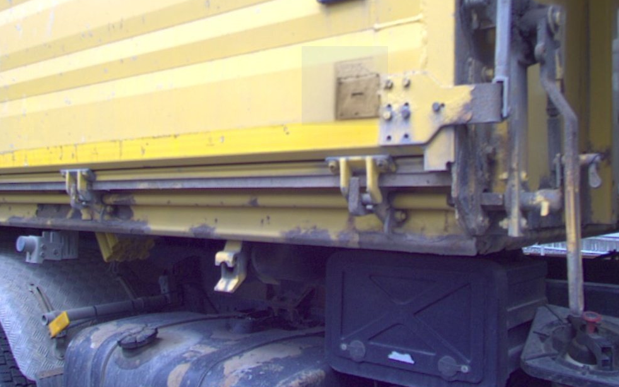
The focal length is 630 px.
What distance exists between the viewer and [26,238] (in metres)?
2.78

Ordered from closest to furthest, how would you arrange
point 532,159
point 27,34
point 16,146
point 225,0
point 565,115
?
point 532,159
point 565,115
point 27,34
point 225,0
point 16,146

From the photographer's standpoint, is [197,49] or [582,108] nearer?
[582,108]

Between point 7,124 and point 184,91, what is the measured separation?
584 millimetres

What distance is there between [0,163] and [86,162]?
0.61 meters

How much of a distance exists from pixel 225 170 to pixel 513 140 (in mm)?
653

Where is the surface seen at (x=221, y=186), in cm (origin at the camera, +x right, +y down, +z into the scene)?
(-22, -2, 153)

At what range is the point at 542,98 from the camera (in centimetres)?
132

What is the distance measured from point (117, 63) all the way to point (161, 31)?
0.18m

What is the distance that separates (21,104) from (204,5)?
24.2 inches

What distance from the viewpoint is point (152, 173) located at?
153 cm

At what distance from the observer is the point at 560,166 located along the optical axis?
105 cm

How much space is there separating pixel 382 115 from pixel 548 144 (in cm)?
42

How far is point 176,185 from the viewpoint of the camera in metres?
1.55

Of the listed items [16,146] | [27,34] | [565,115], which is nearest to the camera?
[565,115]

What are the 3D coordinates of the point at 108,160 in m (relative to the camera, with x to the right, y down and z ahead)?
(-0.58, -0.09, 1.79)

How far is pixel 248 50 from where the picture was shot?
177cm

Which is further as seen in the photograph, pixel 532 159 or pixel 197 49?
pixel 197 49

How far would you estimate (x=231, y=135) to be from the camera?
5.88ft

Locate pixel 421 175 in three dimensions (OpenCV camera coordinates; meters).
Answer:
(0.21, -0.03, 1.19)

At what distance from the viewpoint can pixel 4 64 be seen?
1728mm

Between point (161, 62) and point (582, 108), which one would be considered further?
point (161, 62)

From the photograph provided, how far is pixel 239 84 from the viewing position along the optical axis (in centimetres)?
178
